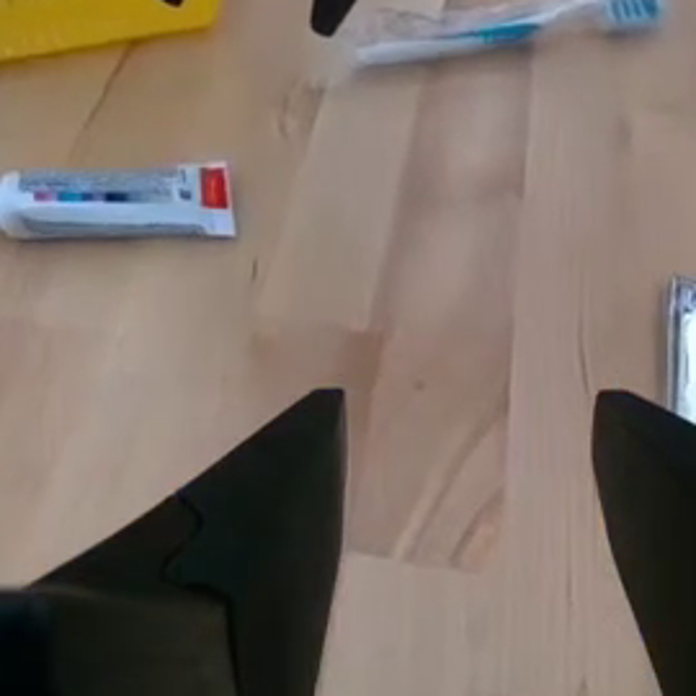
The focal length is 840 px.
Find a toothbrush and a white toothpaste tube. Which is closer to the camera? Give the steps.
Toothbrush: at (625, 6), depth ~ 40.7 cm
White toothpaste tube: at (153, 202), depth ~ 30.8 cm
Depths: 30.8 < 40.7
Closer to the camera: white toothpaste tube
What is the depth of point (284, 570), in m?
0.074
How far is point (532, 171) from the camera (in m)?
0.354
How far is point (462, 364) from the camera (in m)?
0.293
